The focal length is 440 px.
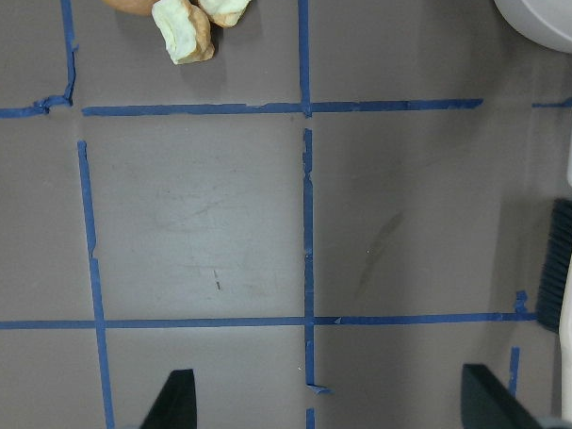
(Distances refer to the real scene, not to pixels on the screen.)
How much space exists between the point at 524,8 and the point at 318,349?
0.412m

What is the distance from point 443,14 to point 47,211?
464 millimetres

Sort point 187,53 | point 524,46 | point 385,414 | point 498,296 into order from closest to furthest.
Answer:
point 187,53, point 524,46, point 498,296, point 385,414

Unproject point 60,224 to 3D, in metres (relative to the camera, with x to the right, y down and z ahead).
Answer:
(-0.249, 0.012, 0.494)

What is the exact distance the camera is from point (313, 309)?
0.514 m

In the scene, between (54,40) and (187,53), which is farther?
(54,40)

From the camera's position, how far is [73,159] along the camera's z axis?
1.561 feet

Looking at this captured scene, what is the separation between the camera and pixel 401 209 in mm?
484

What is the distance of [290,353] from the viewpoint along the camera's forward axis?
1.723 feet

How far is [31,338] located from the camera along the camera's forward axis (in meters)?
0.529

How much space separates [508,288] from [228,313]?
328 millimetres

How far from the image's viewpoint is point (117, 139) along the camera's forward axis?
46.9cm

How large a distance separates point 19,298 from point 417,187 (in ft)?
1.547

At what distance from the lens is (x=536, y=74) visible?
44.4 cm

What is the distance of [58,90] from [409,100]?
1.183ft

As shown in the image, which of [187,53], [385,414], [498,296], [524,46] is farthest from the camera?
[385,414]

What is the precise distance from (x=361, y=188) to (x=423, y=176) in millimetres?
68

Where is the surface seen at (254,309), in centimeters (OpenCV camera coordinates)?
(-3.6, 11.1, 51.6)

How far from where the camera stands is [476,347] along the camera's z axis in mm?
527

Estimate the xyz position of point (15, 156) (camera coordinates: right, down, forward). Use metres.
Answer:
(-0.287, -0.061, 0.475)

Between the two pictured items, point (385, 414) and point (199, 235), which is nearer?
point (199, 235)

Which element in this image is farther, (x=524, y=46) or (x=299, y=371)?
(x=299, y=371)

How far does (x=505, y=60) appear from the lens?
44.2cm
